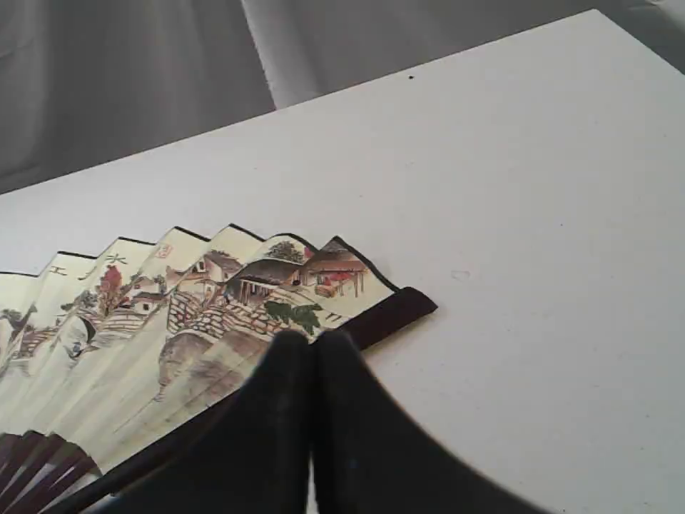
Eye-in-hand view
**What depth does the camera see point (146,70) at? Measure in cm.**
127 cm

**Is point (564,434) nearer than 43 cm to the camera or not? Answer yes or no.**
yes

**Is point (681,213) or point (413,33) the nearer one?**
point (681,213)

**Depth ordering question: point (415,375) in front of point (663,196) relative to the camera? Answer yes or no.**
yes

**Find the distance between point (59,126) and the camera. Measure in cm.**
136 cm

**How far apart, point to point, are point (681,213) and point (663,196)? Measure in cm.**
2 cm

